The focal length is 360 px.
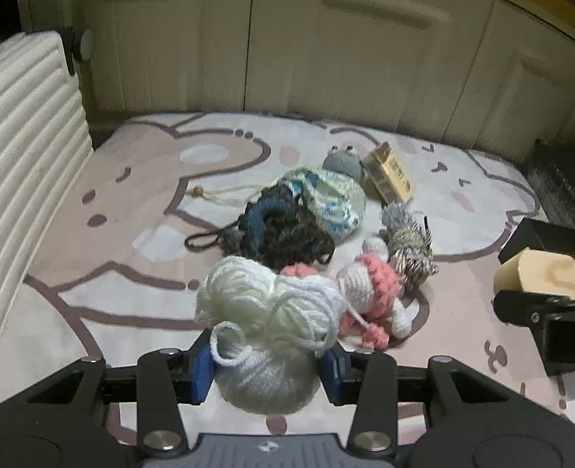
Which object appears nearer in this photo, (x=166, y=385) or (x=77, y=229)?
(x=166, y=385)

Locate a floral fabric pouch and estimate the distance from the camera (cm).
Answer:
(335, 201), 37.0 cm

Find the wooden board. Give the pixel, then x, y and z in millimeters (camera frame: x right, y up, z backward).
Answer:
(543, 270), at (159, -20, -179)

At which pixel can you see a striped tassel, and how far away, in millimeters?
(409, 249), 339 millimeters

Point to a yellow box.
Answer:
(388, 179)

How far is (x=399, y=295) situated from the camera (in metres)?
0.33

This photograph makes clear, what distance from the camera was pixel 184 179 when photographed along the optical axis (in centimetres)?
41.9

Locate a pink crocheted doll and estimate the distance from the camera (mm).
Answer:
(369, 287), 282 mm

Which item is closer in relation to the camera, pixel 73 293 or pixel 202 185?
pixel 73 293

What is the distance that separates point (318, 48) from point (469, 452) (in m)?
0.52

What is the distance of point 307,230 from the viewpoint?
1.008 ft

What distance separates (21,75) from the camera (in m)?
0.26

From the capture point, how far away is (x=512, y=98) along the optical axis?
50.4cm

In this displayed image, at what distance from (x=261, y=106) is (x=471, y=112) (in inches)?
14.14

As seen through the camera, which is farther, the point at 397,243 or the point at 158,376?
the point at 397,243

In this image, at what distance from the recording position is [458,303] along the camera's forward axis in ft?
1.11

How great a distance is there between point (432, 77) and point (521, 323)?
0.46m

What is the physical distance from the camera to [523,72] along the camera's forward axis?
1.521 feet

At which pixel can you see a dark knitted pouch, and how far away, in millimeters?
(283, 230), 314 millimeters

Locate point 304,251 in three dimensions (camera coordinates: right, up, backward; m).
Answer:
(0.015, -0.015, -0.311)

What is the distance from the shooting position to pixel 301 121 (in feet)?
1.76

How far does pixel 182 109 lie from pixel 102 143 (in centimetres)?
14.6

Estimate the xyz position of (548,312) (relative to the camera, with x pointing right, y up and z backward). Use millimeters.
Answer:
(123, -34, -131)
